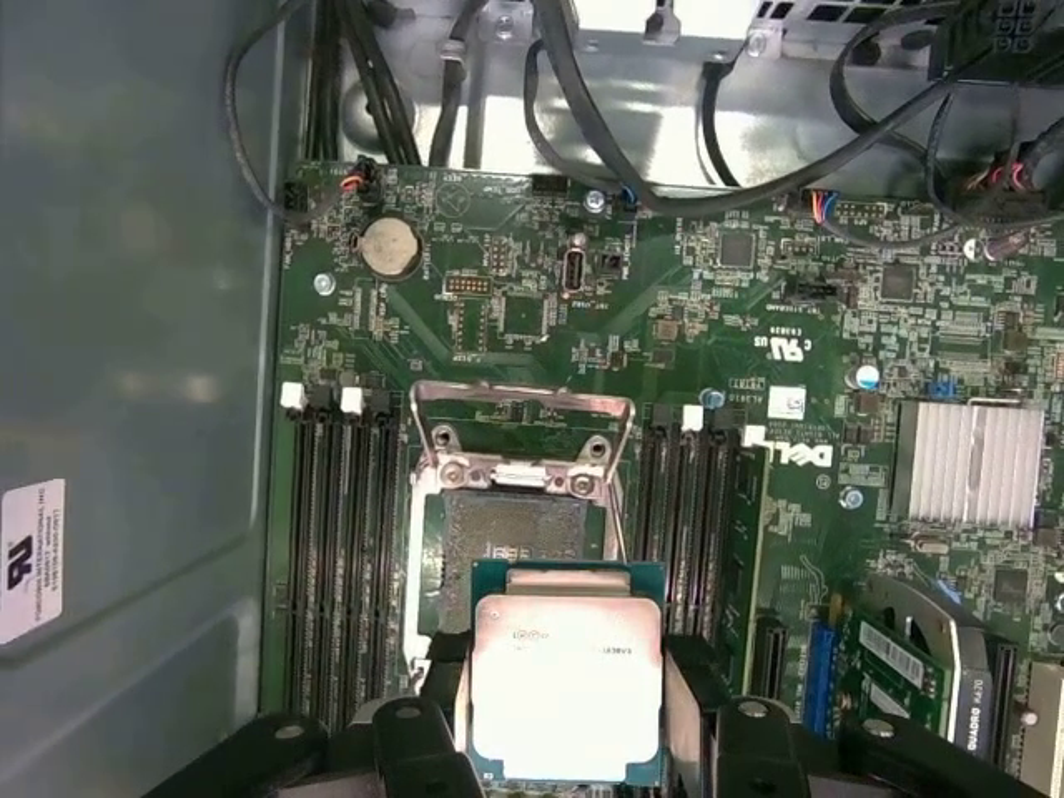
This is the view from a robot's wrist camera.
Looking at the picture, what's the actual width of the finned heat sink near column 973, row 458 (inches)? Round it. 2 in
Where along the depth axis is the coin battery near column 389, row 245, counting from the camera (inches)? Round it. 9 in
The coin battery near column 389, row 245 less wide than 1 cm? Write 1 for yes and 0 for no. 0
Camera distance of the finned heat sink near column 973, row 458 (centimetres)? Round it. 23 cm
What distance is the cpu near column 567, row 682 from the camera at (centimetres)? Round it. 14 cm
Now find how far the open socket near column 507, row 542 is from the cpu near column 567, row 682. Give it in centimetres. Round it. 10 cm
